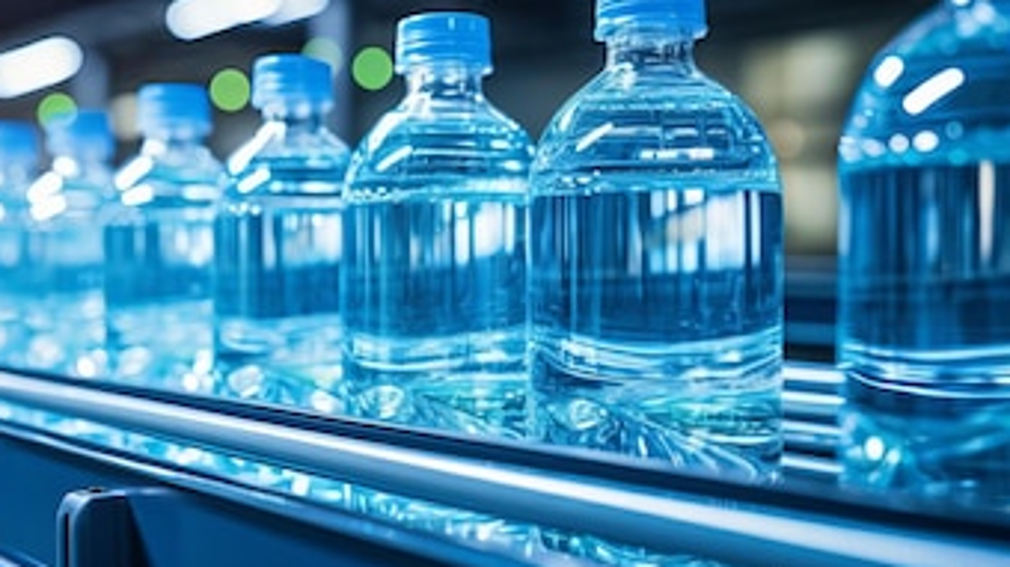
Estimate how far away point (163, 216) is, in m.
1.551
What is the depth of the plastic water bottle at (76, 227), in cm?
181.4
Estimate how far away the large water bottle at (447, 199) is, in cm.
106.3
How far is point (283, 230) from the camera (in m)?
1.271
